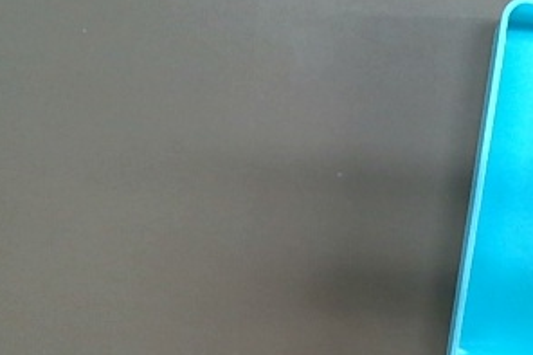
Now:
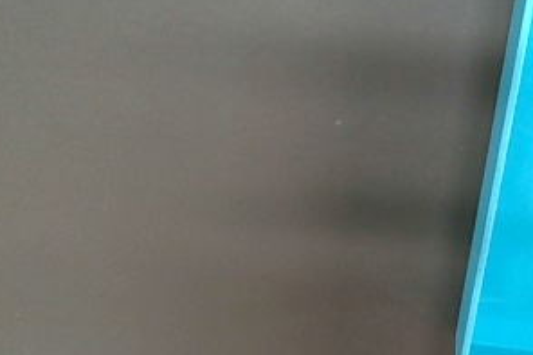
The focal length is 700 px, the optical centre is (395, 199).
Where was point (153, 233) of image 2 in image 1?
[173, 275]
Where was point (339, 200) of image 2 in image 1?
[339, 244]
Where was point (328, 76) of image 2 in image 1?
[330, 135]
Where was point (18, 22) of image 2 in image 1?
[66, 90]
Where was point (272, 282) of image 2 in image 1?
[279, 319]
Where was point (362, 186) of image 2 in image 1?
[360, 231]
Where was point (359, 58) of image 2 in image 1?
[357, 120]
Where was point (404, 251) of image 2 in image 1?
[396, 290]
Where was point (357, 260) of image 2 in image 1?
[355, 299]
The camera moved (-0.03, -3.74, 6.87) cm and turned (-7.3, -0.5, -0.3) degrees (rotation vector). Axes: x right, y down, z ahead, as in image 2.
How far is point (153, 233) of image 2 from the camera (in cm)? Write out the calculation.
Match in image 1: (173, 275)
Lens distortion: small
Without the rotation = (173, 275) rotated by (7.3, 0.5, 0.3) degrees = (181, 184)
Shift in y = 184 - 233 = -49 px
Pixels from centre = 184 - 199 = -15 px
Depth = (focal length · move down - pixels from centre · move ahead) / shift = (700 · (-3.74) - (-15) · 6.87) / (-49) = (-2618 - (-103.05)) / (-49) = -2514.95 / (-49) = 51.3 cm
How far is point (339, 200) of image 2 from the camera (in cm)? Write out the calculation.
Match in image 1: (339, 244)
Lens distortion: small
Without the rotation = (339, 244) rotated by (7.3, 0.5, 0.3) degrees = (345, 154)
Shift in y = 154 - 200 = -46 px
Pixels from centre = 154 - 199 = -45 px
Depth = (focal length · move down - pixels from centre · move ahead) / shift = (700 · (-3.74) - (-45) · 6.87) / (-46) = (-2618 - (-309.15)) / (-46) = -2308.85 / (-46) = 50.2 cm
